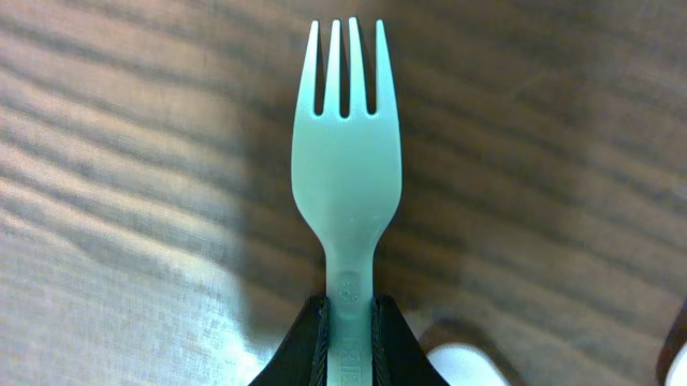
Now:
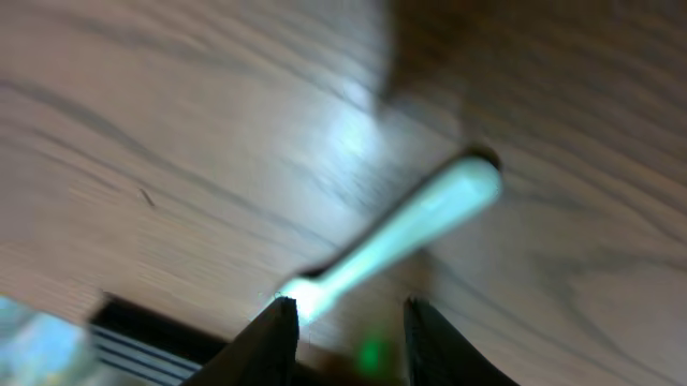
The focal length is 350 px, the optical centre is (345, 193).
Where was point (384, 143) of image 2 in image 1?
out of view
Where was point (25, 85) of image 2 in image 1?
out of view
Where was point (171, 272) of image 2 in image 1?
out of view
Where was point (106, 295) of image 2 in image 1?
out of view
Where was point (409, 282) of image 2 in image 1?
out of view
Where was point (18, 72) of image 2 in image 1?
out of view
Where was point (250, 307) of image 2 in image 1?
out of view
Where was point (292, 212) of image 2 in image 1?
out of view
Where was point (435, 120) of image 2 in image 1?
out of view
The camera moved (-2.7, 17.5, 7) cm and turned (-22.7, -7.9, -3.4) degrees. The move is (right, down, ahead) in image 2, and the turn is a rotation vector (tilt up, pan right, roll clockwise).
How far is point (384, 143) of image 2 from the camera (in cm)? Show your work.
Match in image 1: out of view, so can't triangulate
Depth ≈ 14.4 cm
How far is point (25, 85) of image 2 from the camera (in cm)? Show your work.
Match in image 1: out of view, so can't triangulate
Depth ≈ 16.2 cm
